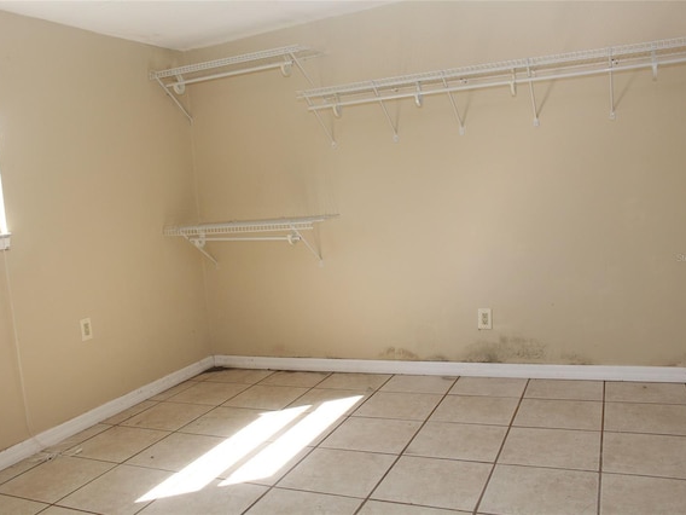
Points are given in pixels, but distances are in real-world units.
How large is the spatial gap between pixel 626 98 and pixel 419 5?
111cm

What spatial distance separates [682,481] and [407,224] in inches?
69.5

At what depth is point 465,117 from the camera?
3.17 m

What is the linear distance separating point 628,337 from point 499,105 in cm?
130

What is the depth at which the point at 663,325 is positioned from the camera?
9.76ft

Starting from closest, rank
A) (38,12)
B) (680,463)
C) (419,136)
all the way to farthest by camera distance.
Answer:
(680,463) → (38,12) → (419,136)

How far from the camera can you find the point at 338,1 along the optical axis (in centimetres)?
311

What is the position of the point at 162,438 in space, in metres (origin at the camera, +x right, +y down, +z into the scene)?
(-0.83, 0.83, 2.85)

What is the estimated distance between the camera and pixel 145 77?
349 centimetres

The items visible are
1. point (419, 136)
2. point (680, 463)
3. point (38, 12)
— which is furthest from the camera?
point (419, 136)

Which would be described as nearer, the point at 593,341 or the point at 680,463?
the point at 680,463

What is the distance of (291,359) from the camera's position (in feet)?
12.3

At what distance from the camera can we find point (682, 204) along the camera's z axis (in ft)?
9.43

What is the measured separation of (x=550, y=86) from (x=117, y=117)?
223cm

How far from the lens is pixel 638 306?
301 centimetres

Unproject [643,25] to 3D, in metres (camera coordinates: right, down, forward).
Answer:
(1.35, -1.04, 2.81)

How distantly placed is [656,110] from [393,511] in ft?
6.99

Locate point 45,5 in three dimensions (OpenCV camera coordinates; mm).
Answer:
(-1303, -1102, 2693)

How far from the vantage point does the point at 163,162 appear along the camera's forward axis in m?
3.62

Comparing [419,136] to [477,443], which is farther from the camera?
[419,136]

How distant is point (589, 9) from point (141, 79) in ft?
7.69

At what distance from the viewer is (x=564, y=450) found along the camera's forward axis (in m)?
2.39
